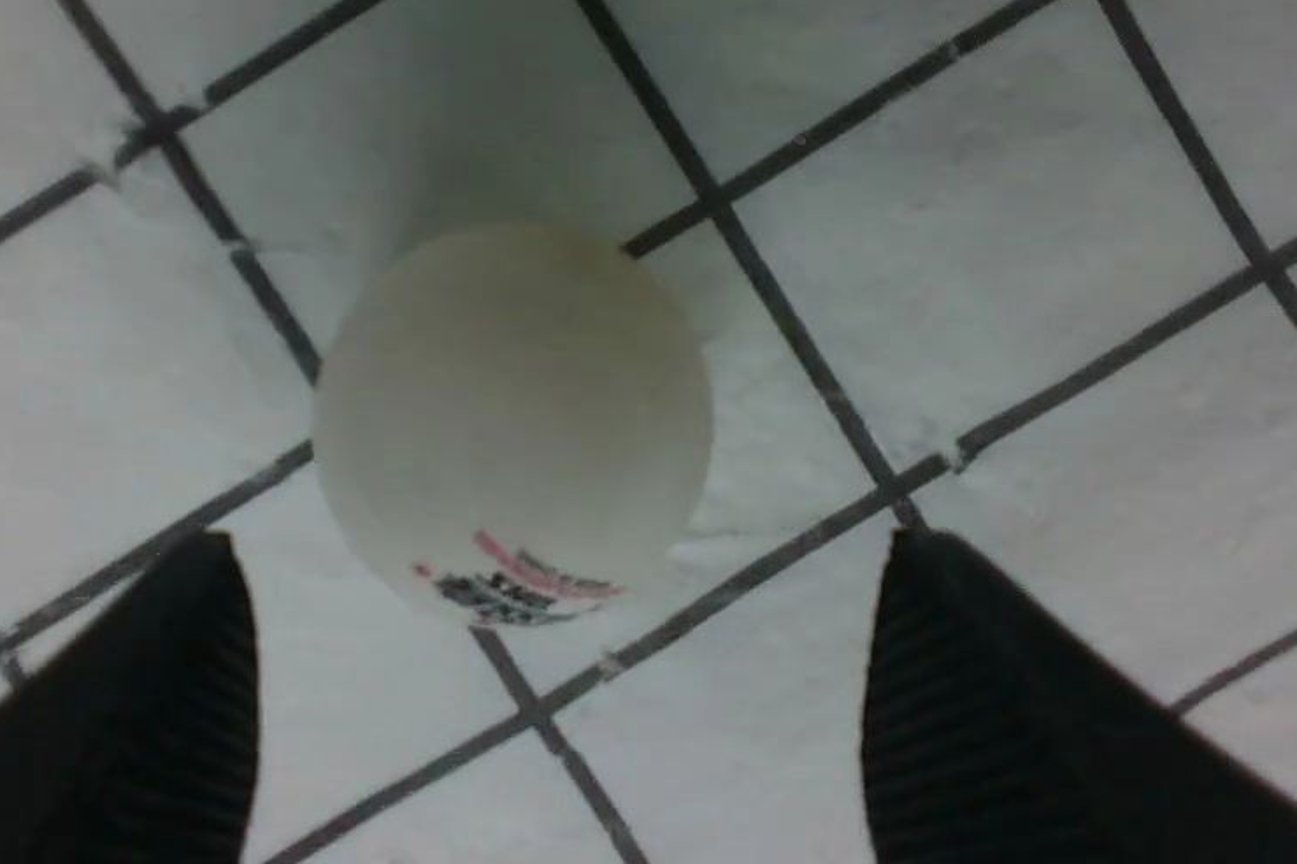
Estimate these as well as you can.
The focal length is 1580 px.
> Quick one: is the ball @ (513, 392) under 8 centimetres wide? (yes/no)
Yes
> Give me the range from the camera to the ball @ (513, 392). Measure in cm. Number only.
14.7
